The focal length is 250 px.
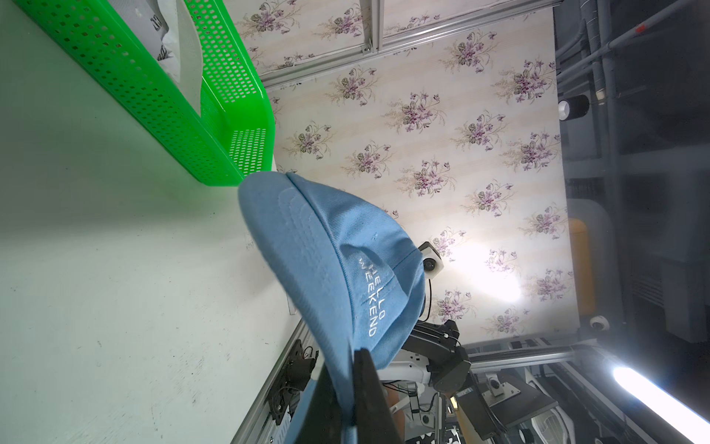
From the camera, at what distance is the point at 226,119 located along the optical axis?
21.34 inches

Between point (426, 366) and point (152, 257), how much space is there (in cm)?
55.1

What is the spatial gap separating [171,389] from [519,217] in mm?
1020

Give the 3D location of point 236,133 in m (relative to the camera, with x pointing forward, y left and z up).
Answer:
(0.541, 0.247, 0.173)

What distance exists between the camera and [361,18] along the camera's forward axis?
0.679 meters

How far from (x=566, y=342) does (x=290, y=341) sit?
39.60 inches

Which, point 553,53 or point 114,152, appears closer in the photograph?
point 114,152

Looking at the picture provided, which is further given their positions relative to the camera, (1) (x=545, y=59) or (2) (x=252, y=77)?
(1) (x=545, y=59)

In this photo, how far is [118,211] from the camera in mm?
287

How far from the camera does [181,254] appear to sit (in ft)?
1.198

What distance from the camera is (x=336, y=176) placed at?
89.2 cm

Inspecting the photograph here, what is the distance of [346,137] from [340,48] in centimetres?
25.1

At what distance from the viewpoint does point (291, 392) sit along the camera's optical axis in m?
0.570

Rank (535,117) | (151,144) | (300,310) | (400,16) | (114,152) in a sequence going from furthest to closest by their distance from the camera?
(535,117), (400,16), (151,144), (114,152), (300,310)

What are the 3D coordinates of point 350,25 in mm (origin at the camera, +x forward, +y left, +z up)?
(698, 0, 507)

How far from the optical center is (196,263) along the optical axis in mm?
392

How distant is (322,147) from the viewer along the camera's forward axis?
87.9cm
